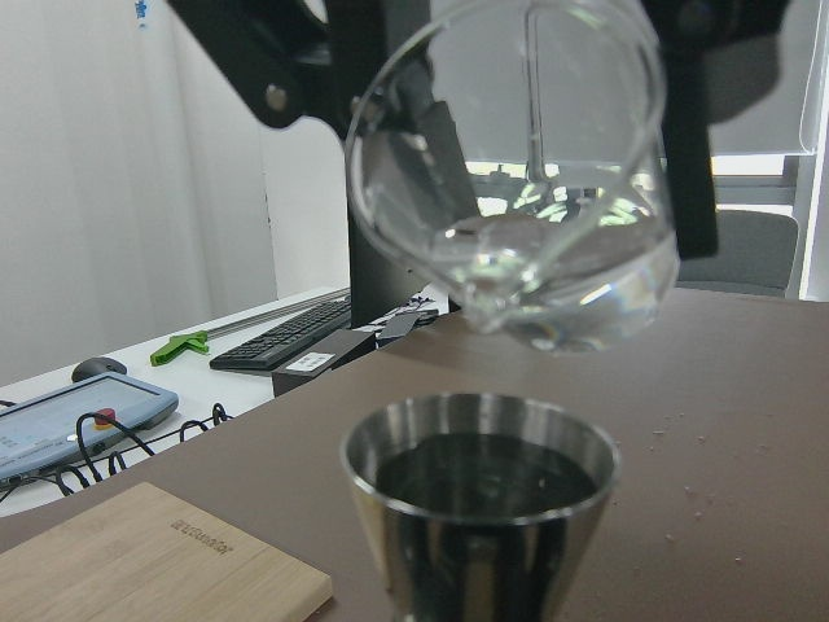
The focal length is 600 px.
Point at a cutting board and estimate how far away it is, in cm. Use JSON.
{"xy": [143, 556], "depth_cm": 45.7}
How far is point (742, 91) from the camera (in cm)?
11.6
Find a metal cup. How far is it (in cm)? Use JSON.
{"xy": [473, 541], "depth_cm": 8.5}
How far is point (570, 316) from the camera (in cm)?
14.2
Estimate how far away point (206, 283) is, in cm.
260.4
